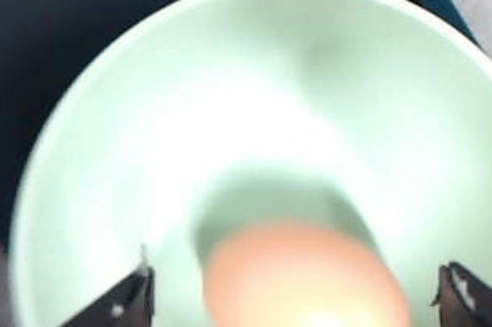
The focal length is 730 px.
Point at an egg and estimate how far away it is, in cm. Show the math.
Position in the image: (303, 302)
Edge pixels: (207, 306), (407, 306)
Span in the image = 407 - 207 = 200 px
True span ≈ 5.9 cm
Depth = focal length * true span / span in the image = 730 * 5.9 / 200 = 21.5 cm
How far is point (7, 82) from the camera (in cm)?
23.0
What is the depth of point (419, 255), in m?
0.23
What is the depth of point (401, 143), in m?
0.23
